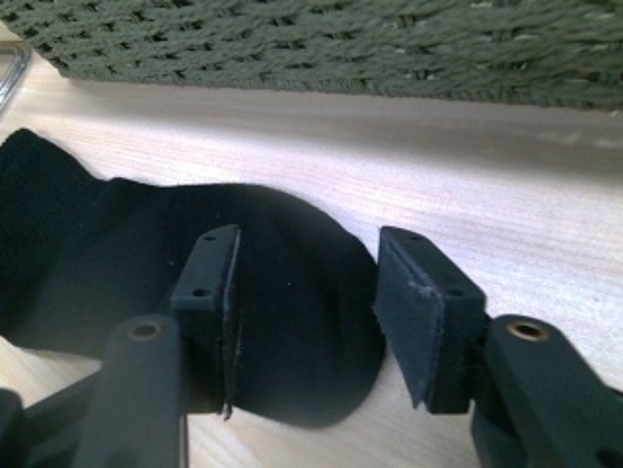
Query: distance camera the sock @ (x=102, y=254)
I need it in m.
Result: 0.179 m
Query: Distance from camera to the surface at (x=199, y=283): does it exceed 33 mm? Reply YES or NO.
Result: YES
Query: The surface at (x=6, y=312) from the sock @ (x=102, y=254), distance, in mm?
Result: 56 mm
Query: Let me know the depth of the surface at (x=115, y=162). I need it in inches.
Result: 8.3 in
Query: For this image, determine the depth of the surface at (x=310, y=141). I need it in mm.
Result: 169 mm
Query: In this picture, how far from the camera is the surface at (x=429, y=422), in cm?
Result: 11.7 cm
